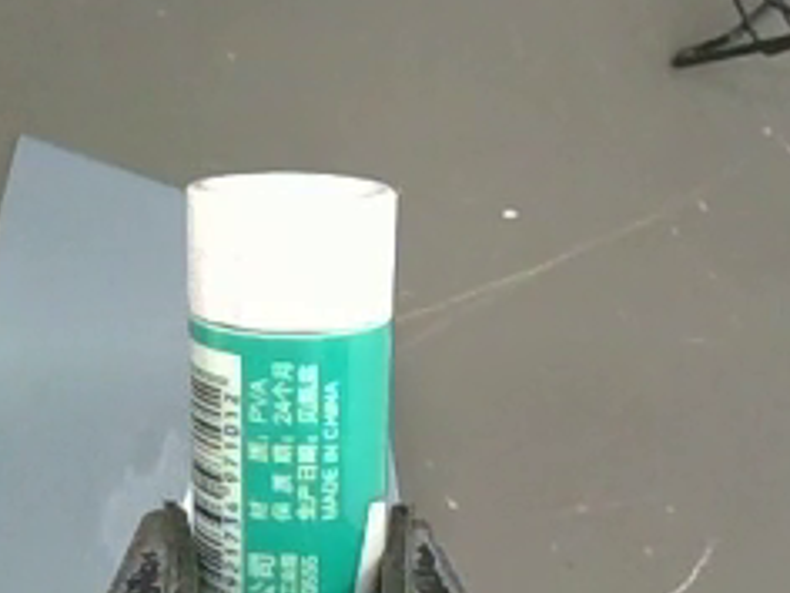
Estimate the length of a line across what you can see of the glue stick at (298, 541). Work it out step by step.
Actual span ~ 1.8 cm
Edges: (199, 541), (383, 541)
Apparent span = 383 - 199 = 184 px
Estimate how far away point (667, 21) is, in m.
0.551
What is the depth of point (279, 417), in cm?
11.9
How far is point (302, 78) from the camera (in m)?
0.458
